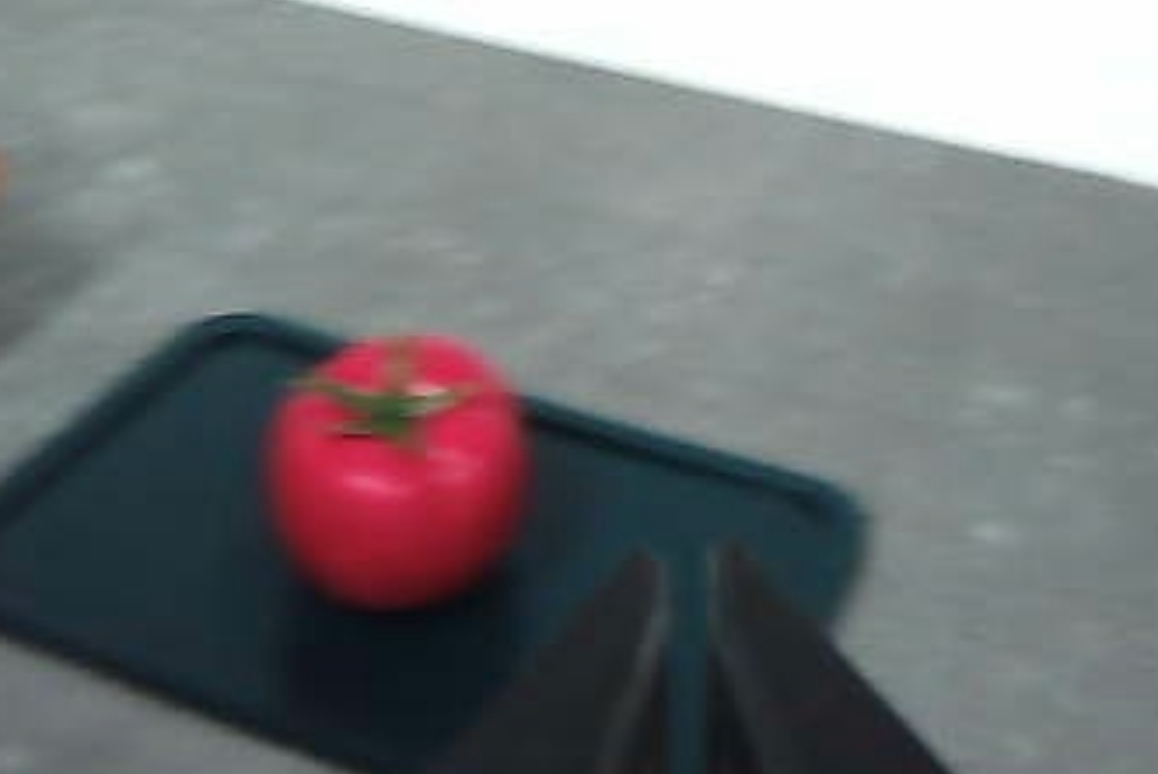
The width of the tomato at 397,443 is 8 cm.
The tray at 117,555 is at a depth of 49 cm.
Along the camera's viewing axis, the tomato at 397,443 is 45 cm out.
